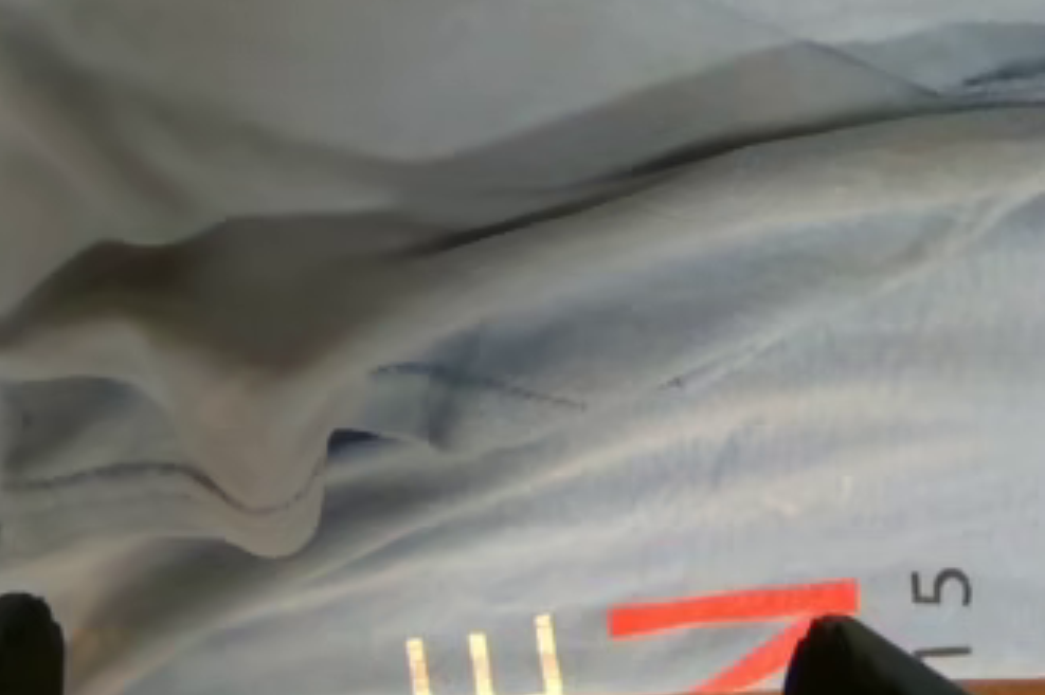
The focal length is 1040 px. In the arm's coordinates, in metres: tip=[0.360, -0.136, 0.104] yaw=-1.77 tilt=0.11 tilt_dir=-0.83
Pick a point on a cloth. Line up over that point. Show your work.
Cloth: at (497, 226)
Going straight down, the gripper lands at: (392, 281)
Offset right in the picture ≈ 0.019 m
Offset up in the picture ≈ 0.008 m
Picture right, in the arm's axes = (cos(yaw), sin(yaw)) = (cos(-1.77), sin(-1.77)) = (-0.198, -0.980)
Picture up, in the arm's axes = (-sin(yaw), cos(yaw)) = (0.980, -0.198)
Move = offset right × picture right + offset up × picture up = 0.019 × (-0.198, -0.980) + 0.008 × (0.980, -0.198) = (0.004, -0.020) m
Goal = tip + move = (0.360, -0.136) + (0.004, -0.020) = (0.364, -0.156) m
Distance to move = √(0.004² + (-0.020)²) = 0.02040 m
Lined up to begin with (within 0.02 m)? 0.02040 ≥ 0.02, so no
